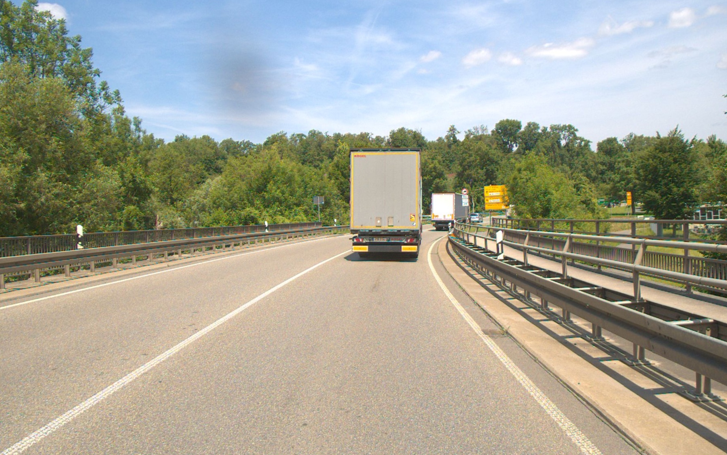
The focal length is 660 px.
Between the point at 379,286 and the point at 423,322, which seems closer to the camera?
the point at 423,322

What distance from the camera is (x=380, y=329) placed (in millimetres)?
9302

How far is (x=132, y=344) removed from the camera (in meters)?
8.16

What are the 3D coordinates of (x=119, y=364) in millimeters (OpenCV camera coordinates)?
(-2624, 1396, 7072)

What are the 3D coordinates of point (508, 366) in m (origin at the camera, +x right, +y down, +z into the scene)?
(1.54, 1.41, 6.98)

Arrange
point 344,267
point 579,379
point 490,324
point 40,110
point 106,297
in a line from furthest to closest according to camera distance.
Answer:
point 40,110 > point 344,267 > point 106,297 > point 490,324 > point 579,379

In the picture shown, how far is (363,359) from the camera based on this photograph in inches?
288

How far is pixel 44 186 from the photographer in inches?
927

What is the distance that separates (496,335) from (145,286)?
8.73 meters

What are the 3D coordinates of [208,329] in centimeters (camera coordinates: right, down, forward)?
(-217, 135, 920)

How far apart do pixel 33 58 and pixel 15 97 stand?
6.58 meters

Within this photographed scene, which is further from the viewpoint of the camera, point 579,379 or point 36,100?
point 36,100

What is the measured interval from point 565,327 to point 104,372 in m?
5.80

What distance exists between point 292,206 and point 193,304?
4480cm

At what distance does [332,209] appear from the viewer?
63042 millimetres

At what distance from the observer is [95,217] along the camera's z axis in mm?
25345

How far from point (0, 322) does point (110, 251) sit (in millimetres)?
8036

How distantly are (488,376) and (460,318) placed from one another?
12.6ft

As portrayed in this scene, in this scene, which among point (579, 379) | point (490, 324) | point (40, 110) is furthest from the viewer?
point (40, 110)

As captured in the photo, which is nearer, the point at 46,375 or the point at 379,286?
the point at 46,375

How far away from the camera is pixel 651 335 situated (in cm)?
568

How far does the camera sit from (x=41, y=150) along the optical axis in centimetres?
2532

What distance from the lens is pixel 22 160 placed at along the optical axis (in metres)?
22.4
